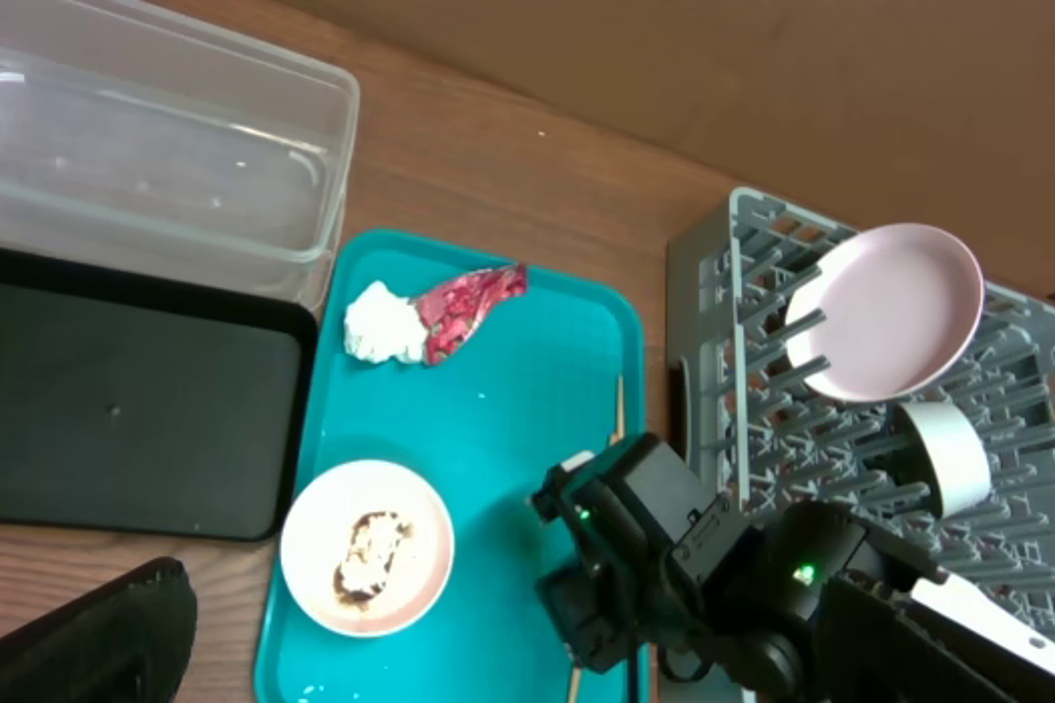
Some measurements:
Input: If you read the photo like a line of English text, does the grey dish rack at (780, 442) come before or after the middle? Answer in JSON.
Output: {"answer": "after"}
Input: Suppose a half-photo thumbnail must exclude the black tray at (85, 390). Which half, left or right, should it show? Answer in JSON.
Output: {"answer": "right"}
